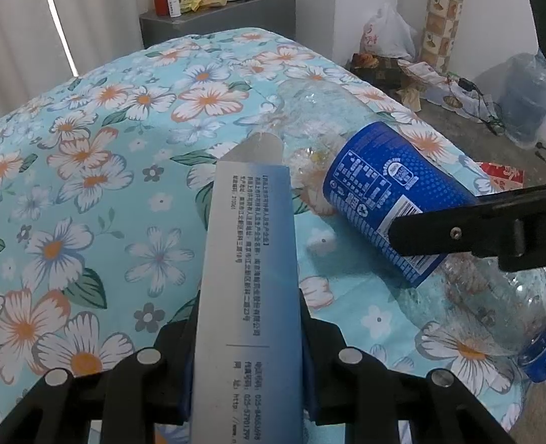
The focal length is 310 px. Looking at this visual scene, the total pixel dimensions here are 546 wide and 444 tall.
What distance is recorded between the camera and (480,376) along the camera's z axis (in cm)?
13.6

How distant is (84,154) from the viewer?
257mm

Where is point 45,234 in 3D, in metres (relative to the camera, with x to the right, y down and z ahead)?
(-0.183, 0.010, 0.200)

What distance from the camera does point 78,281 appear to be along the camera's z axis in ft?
0.580

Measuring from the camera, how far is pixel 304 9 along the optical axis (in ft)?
3.894

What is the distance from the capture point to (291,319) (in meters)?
0.092

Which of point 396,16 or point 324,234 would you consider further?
point 396,16

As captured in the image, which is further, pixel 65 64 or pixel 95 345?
pixel 65 64

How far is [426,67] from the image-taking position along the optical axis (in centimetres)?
119.5

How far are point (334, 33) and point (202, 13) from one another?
0.624 meters

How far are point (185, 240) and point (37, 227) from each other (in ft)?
0.457

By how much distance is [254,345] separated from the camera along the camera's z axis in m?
0.084

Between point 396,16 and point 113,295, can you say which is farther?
point 396,16

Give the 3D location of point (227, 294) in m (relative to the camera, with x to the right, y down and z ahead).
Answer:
(-0.014, 0.023, 0.094)

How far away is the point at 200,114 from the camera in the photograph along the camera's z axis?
0.933 ft

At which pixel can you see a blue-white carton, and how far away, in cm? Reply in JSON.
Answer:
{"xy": [249, 346], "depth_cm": 8.4}

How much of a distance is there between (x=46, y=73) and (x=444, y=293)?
121.6cm

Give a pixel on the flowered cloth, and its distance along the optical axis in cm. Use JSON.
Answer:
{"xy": [48, 225], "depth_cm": 20.5}

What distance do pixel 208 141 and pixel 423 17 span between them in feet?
5.540
